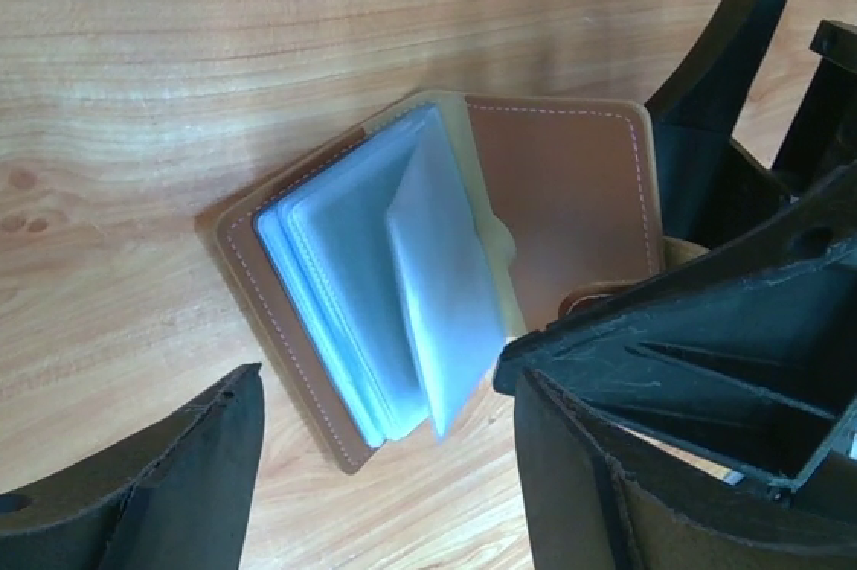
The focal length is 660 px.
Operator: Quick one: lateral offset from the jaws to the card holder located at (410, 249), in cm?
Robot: 0.7 cm to the right, roughly.
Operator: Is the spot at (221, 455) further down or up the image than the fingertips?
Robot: In the image, the spot at (221, 455) appears further down.
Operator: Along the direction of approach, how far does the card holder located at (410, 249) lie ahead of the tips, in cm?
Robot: 5.7 cm more.
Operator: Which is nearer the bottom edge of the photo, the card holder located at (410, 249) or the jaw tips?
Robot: The jaw tips are closer to the bottom edge than the card holder located at (410, 249).
